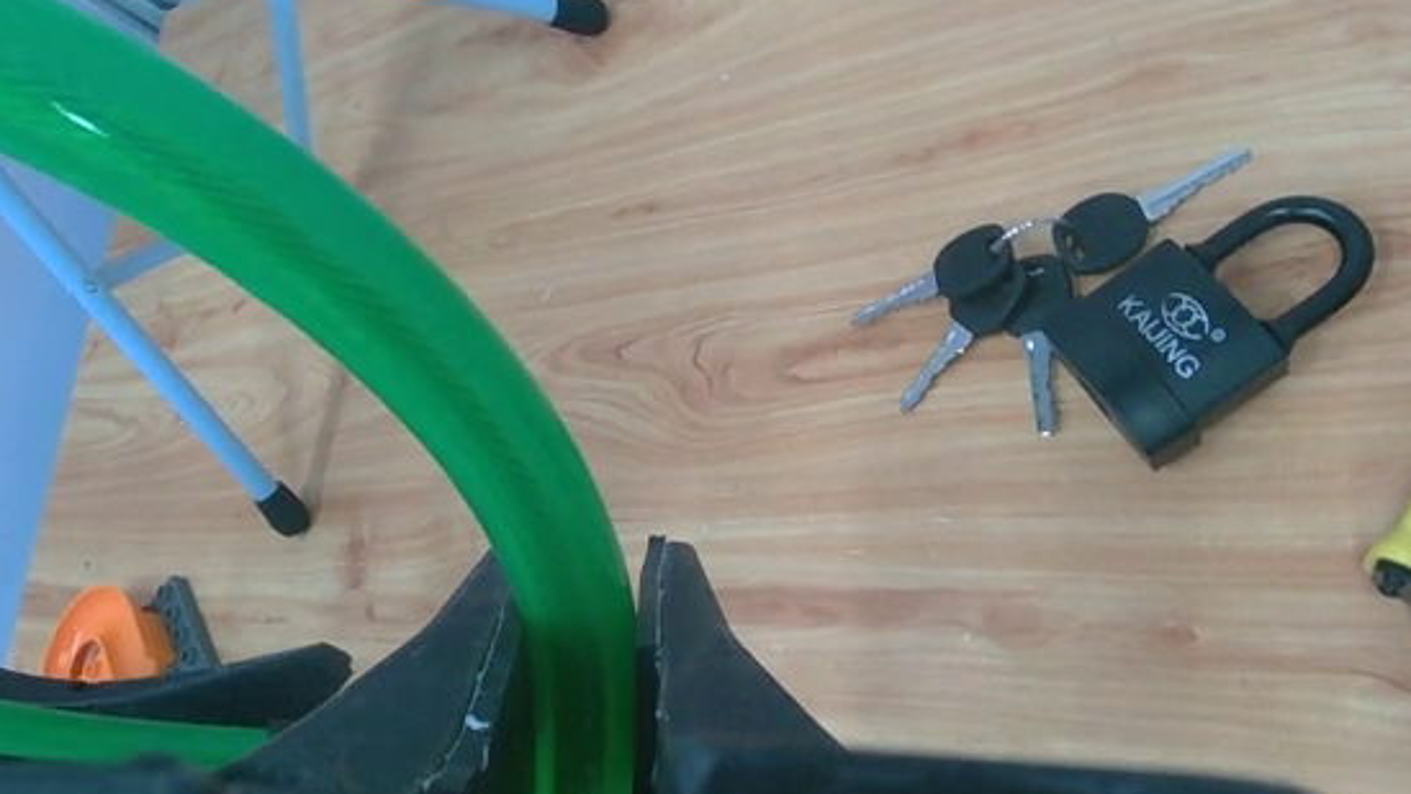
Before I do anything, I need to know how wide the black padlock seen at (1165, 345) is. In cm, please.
5.1 centimetres
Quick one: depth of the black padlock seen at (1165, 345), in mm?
323 millimetres
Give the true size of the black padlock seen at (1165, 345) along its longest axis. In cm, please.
9.0 centimetres
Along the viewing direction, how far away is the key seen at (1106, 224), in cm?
36.4 centimetres
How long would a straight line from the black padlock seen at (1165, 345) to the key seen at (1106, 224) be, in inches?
2.3 inches
